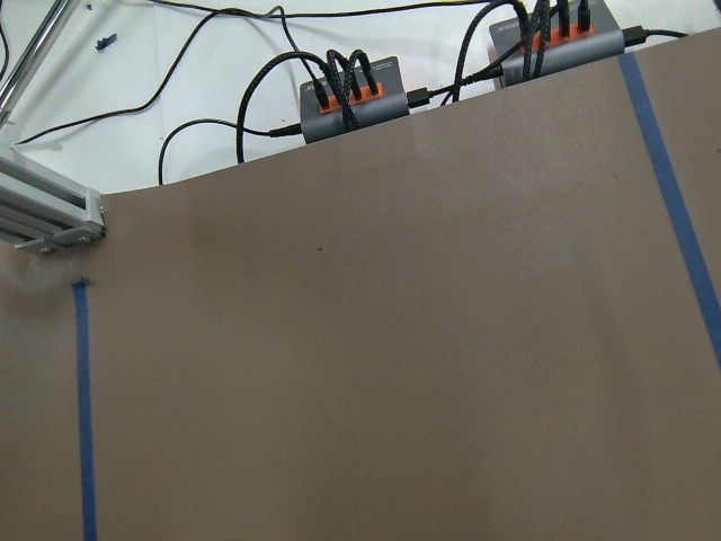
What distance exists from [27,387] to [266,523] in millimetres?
206

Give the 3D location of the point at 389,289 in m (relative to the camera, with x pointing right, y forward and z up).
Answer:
(0.017, 0.333, -0.013)

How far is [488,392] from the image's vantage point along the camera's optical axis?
0.999 ft

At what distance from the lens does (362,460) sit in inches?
12.27

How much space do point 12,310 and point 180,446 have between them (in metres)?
0.178

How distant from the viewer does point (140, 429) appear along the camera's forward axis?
34.9 cm

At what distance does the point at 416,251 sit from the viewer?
0.334m

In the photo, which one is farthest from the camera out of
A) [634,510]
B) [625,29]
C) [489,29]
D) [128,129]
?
[128,129]

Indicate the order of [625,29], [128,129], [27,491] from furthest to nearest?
1. [128,129]
2. [625,29]
3. [27,491]

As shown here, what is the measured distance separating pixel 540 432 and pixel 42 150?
0.566 meters

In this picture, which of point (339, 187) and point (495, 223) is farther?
point (339, 187)

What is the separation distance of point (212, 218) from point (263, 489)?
0.186m

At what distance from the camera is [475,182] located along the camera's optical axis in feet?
1.100

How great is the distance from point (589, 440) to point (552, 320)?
68 mm

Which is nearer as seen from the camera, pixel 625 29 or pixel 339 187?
pixel 339 187

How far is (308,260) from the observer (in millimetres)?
350

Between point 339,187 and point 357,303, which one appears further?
point 339,187

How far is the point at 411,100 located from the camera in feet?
1.444

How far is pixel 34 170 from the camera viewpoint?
32.9cm

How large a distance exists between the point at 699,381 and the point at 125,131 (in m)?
0.543

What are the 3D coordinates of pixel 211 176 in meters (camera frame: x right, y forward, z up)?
(-0.111, 0.382, 0.068)

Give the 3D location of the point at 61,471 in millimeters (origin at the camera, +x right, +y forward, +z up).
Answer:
(-206, 355, -139)

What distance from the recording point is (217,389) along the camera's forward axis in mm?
343
